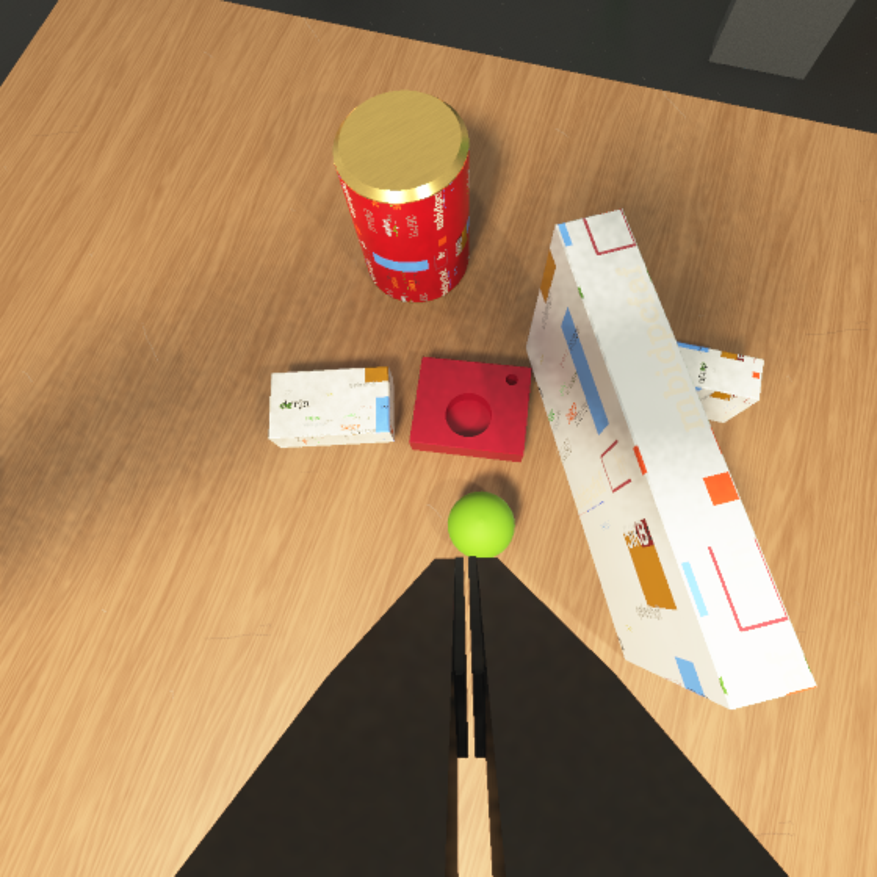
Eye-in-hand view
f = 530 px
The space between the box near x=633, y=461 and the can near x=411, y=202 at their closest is 2.6 inches.
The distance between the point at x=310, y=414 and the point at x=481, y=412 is 4.3 inches.
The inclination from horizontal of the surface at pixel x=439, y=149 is 0°.
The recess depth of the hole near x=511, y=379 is 0.3 inches.
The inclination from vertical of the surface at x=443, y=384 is 90°.
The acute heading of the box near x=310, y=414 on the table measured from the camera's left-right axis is 2°.
